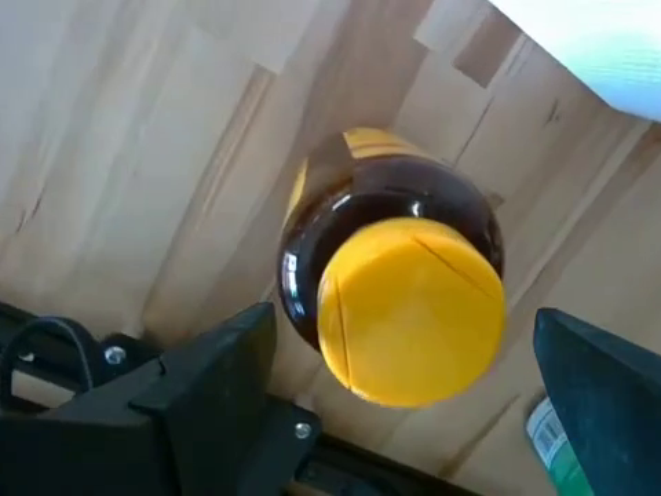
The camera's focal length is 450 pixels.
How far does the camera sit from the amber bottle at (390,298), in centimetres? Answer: The depth is 9.9 centimetres.
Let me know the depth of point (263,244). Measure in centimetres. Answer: About 24.0 centimetres from the camera.
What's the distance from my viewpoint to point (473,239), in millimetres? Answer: The depth is 116 millimetres.
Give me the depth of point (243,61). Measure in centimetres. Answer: Its depth is about 20.9 centimetres.
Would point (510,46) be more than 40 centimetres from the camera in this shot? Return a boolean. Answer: false
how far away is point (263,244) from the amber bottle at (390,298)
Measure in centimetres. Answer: Around 14.9 centimetres.
